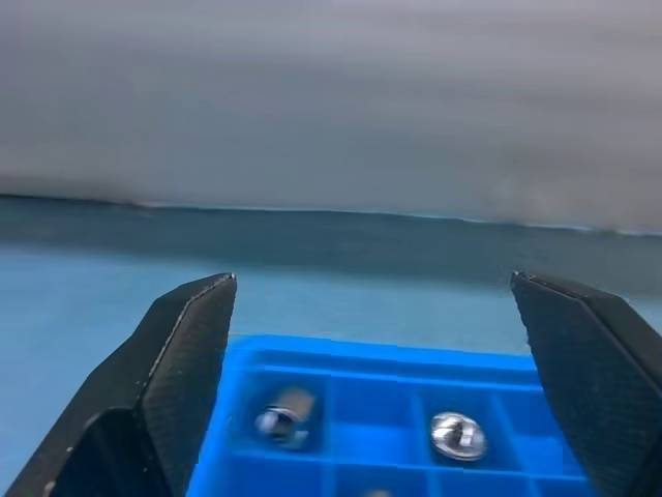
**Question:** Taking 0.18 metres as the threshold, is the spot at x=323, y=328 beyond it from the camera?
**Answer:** Yes

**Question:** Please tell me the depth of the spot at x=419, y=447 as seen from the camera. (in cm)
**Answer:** 21.7

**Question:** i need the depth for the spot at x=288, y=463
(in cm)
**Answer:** 19.9

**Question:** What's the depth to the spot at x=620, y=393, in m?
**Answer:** 0.065

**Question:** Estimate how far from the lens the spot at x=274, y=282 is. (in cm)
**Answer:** 42.2

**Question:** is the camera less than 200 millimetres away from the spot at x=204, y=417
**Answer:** Yes

